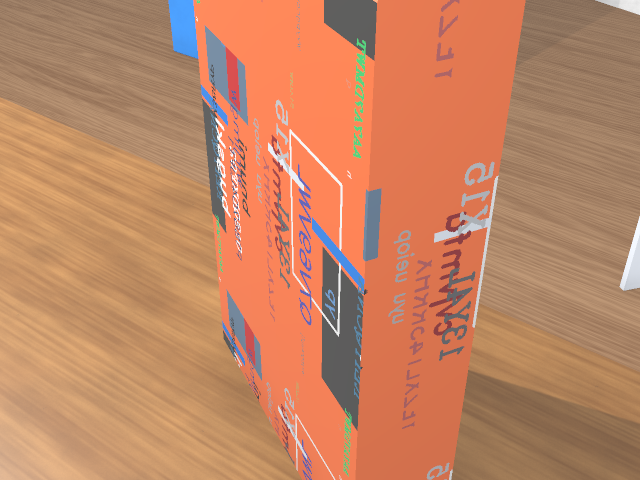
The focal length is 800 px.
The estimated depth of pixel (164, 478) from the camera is 453 millimeters.
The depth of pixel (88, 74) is 2500 millimeters.
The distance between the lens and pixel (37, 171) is 724 millimeters.
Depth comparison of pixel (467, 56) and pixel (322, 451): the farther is pixel (322, 451).
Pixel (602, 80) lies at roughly 2478 millimeters from the camera.
